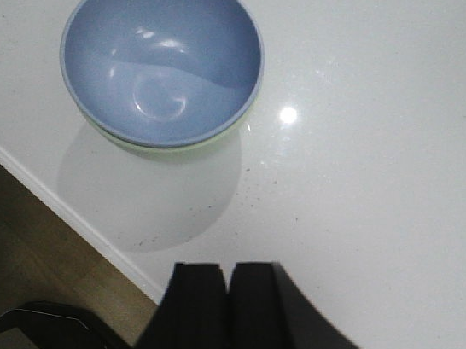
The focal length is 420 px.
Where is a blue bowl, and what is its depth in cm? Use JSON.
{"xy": [160, 62], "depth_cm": 34.2}
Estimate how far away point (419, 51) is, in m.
0.382
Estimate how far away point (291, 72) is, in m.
0.371
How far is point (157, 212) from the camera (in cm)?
31.7
